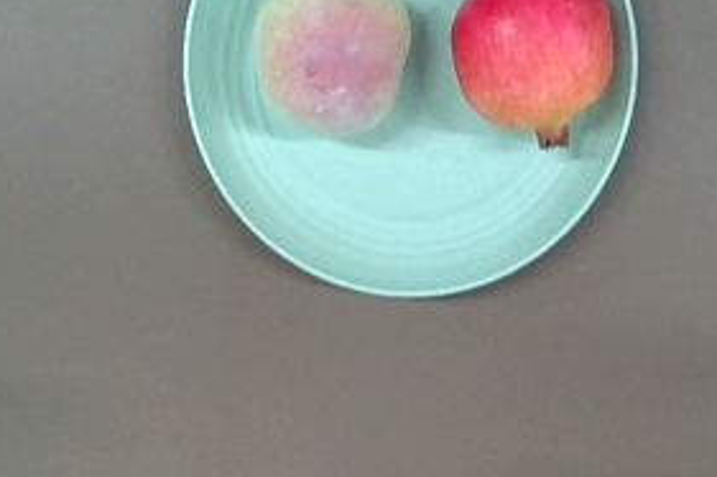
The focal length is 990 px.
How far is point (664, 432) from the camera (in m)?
0.553
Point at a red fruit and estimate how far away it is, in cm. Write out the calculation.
Position in the image: (534, 52)
Edges: (459, 7), (605, 80)
Size in pixels = √((605 - 459)² + (80 - 7)²) = 163 px
Physical size ≈ 7.4 cm
Distance = focal length × physical size / size in pixels = 990 × 7.4 / 163 = 44.9 cm
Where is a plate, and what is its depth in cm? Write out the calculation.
Position in the image: (437, 202)
Edges: (184, 62), (636, 62)
Size in pixels = 636 - 184 = 452 px
Physical size ≈ 22.5 cm
Distance = focal length × physical size / size in pixels = 990 × 22.5 / 452 = 49.3 cm
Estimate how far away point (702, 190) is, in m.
0.519
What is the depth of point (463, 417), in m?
0.556
